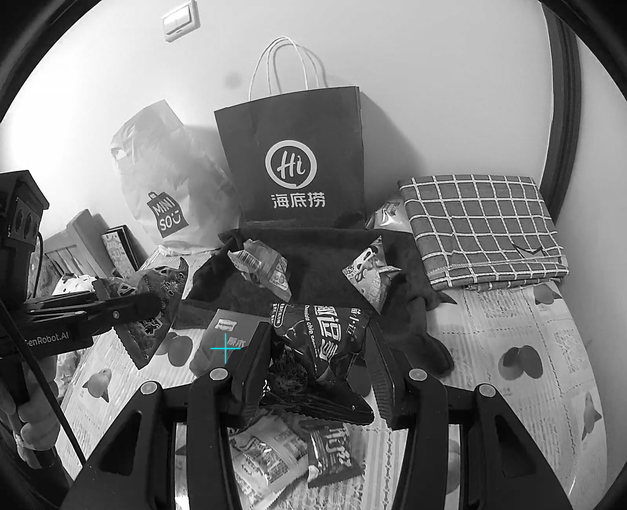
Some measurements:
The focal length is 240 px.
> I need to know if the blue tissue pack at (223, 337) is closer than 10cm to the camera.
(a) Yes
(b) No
(b)
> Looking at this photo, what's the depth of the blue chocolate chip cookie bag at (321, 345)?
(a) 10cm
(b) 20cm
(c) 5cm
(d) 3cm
(a)
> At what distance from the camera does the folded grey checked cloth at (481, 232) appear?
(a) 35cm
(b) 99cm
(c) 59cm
(a)
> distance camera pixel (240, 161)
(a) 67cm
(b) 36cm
(b)
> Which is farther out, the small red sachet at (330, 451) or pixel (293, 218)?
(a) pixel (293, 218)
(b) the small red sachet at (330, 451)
(a)
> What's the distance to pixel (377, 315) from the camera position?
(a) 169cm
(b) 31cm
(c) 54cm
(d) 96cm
(b)
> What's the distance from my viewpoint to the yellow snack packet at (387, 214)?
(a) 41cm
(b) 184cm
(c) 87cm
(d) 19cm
(a)
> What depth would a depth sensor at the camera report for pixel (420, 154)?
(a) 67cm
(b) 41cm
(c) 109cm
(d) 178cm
(b)
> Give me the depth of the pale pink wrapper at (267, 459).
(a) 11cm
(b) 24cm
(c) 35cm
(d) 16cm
(d)
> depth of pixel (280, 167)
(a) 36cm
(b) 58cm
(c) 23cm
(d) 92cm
(a)
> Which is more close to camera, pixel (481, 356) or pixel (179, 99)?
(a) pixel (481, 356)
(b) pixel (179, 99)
(a)
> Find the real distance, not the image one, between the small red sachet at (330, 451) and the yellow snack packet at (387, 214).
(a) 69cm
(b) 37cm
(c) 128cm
(b)
